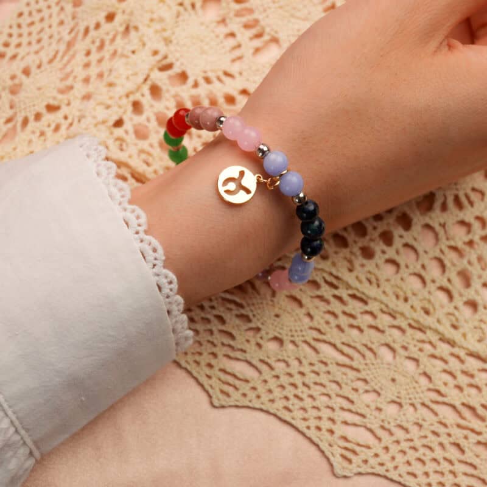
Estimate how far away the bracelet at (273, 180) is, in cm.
31.7
